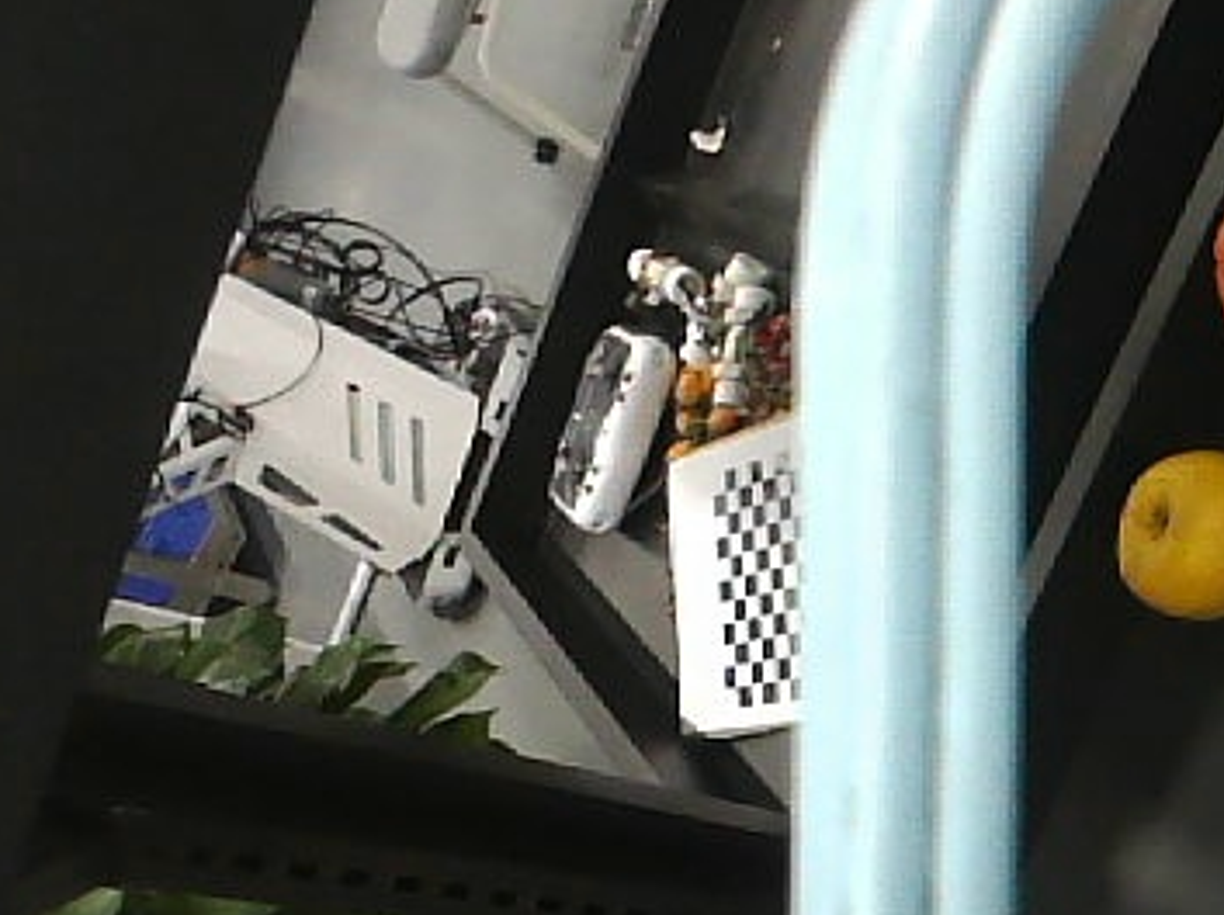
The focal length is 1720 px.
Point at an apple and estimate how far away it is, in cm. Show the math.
Position in the image: (1187, 507)
Edges: (1173, 616), (1200, 452)
Size in the image = √((1200 - 1173)² + (616 - 452)²) = 166 px
Real size ≈ 7.7 cm
Depth = focal length · real size / size in the image = 1720 · 7.7 / 166 = 79.8 cm
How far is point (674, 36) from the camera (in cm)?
145.5
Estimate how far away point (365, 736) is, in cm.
81.2
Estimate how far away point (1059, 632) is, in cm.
88.1
